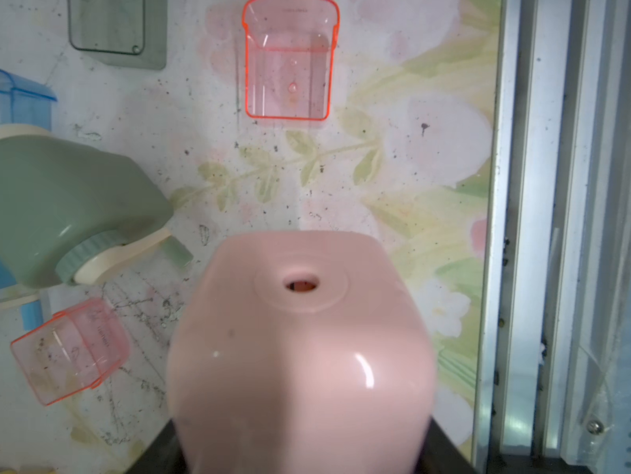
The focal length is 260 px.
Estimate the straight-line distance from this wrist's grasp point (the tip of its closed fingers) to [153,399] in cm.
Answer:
19.1

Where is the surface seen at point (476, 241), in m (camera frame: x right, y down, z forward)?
(0.113, 0.002, 0.193)

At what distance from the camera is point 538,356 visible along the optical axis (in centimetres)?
20.3

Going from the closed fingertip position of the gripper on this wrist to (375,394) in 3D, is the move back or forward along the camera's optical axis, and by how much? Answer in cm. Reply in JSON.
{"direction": "back", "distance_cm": 4.3}

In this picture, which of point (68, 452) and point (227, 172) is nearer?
point (227, 172)

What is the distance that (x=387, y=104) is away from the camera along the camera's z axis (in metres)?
0.18

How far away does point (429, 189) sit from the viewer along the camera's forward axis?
18.9 centimetres

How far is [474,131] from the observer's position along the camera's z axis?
0.603ft

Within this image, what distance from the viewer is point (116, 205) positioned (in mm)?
135

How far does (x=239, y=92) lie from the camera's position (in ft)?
0.60

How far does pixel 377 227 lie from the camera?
7.59 inches

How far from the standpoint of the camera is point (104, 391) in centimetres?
21.5

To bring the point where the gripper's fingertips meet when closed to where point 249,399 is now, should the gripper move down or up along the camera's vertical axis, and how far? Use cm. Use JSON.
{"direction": "up", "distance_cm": 1.9}

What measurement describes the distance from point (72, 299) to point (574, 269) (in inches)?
14.77

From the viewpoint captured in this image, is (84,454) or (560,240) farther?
(84,454)

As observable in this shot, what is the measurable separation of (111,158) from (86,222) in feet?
0.20

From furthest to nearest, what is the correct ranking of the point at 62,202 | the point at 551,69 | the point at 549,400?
the point at 549,400 > the point at 551,69 > the point at 62,202

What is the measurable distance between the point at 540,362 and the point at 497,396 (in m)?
0.04

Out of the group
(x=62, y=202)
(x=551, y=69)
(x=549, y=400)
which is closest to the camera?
(x=62, y=202)

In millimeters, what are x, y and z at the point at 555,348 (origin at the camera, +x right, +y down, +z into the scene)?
(170, 74, 202)

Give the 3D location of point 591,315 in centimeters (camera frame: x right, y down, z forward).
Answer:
(18.9, 5.0, 19.5)

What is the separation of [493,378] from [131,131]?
0.32 metres

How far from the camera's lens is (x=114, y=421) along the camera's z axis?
0.22 metres

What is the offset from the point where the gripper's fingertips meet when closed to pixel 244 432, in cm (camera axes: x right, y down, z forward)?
(-0.9, -1.2, -4.4)

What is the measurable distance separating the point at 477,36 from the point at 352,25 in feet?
0.27

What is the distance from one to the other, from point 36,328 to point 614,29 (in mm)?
420
